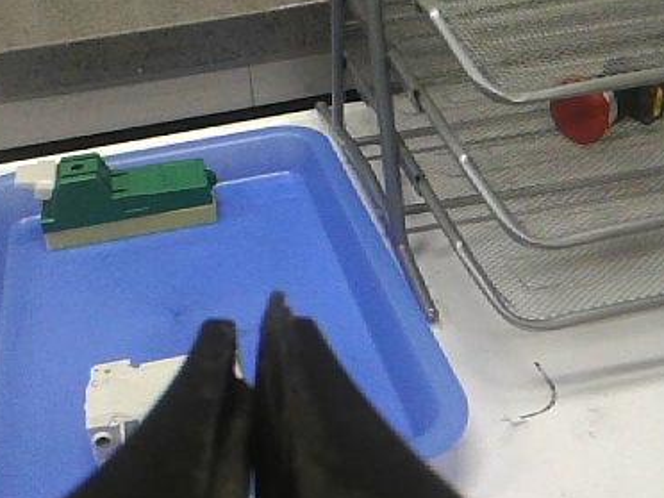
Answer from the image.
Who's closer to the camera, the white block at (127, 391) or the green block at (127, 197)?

The white block.

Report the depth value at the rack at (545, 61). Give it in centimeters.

~42.5 cm.

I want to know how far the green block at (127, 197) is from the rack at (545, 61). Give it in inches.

~11.2 in.

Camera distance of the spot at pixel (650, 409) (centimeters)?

~45.1 cm.

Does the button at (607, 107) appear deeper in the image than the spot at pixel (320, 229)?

No.

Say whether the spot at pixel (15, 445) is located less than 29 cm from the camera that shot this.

No.

